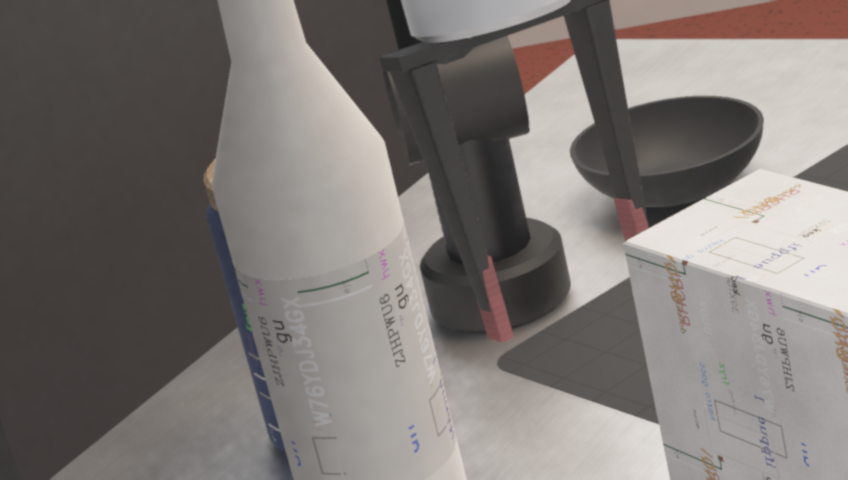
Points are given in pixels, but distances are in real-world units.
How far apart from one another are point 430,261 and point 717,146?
0.730 feet

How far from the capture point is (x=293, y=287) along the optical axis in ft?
2.930

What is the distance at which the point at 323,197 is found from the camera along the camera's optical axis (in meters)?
0.877

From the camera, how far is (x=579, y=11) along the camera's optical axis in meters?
0.821

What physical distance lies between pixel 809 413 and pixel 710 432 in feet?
0.179

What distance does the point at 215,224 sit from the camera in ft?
3.342

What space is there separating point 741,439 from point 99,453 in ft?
1.682

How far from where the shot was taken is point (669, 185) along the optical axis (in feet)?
3.953

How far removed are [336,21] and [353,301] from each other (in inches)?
27.92

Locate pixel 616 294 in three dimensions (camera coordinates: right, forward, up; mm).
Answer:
(104, 1152, -29)

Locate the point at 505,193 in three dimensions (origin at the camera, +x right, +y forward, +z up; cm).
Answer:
(4.3, 113.1, 2.5)

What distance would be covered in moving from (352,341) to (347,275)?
30 mm

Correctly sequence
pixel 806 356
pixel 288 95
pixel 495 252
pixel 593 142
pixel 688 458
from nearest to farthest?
1. pixel 806 356
2. pixel 688 458
3. pixel 288 95
4. pixel 495 252
5. pixel 593 142

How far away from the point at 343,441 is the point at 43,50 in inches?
19.76

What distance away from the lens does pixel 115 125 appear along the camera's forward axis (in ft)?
4.561

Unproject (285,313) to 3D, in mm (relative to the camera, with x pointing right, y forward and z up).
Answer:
(-58, 901, -31)

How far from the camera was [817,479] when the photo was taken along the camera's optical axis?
25.99 inches

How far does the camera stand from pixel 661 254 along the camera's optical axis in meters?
0.679

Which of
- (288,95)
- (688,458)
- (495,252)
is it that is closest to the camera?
(688,458)

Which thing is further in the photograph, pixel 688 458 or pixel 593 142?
pixel 593 142

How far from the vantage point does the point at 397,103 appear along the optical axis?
1.094 m

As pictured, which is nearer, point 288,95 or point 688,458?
point 688,458
